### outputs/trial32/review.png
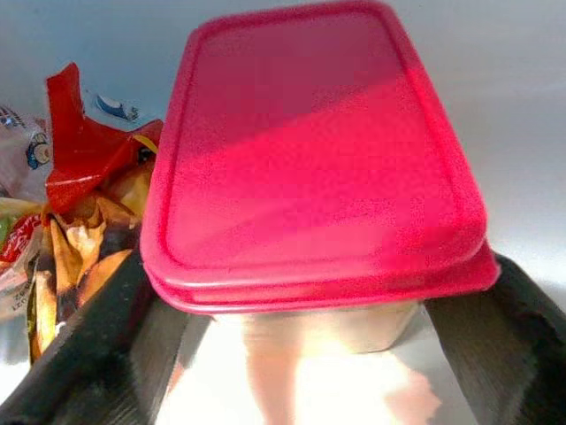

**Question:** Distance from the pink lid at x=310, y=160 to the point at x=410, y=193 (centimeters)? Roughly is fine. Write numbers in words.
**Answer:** Two centimetres.

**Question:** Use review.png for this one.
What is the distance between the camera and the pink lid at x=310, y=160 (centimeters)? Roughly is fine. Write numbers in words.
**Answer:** Seven centimetres.

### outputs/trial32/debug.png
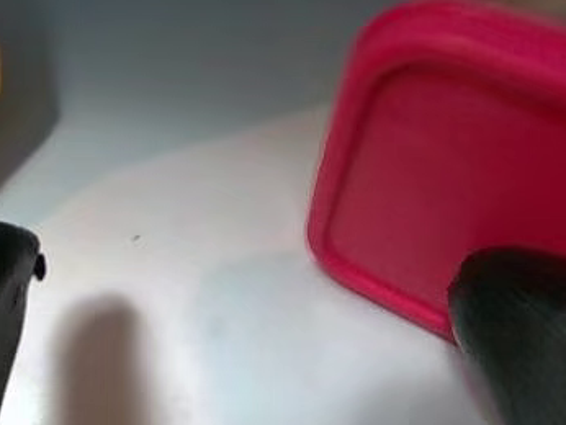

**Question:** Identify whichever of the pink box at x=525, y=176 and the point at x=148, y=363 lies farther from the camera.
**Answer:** The point at x=148, y=363.

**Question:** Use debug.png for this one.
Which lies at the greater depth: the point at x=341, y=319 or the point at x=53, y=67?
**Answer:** The point at x=53, y=67.

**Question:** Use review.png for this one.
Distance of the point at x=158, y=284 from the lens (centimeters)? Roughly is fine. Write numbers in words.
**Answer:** Six centimetres.

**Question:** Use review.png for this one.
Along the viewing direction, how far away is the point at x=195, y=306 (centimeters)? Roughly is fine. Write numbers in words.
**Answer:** Six centimetres.

